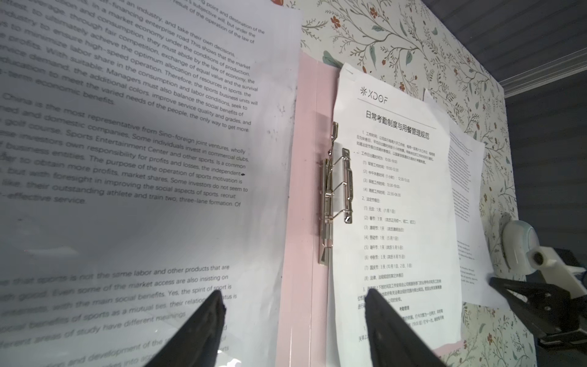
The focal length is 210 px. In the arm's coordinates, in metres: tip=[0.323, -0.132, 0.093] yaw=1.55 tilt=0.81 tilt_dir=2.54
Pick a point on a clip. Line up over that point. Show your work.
Clip: at (336, 190)
Where the gripper would land: (244, 273)
Offset right in the image ≈ 0.085 m
Offset up in the image ≈ 0.063 m
Image right, in the arm's axes = (cos(yaw), sin(yaw)) = (cos(1.55), sin(1.55)) = (0.021, 1.000)
Image up, in the arm's axes = (-sin(yaw), cos(yaw)) = (-1.000, 0.021)
Move = offset right × image right + offset up × image up = 0.085 × (0.021, 1.000) + 0.063 × (-1.000, 0.021) = (-0.061, 0.086) m
Goal = tip + move = (0.323, -0.132) + (-0.061, 0.086) = (0.262, -0.046) m
Length of the move = √((-0.061)² + 0.086²) = 0.105 m
Lined up to begin with (within 0.02 m)? 0.105 ≥ 0.02, so no
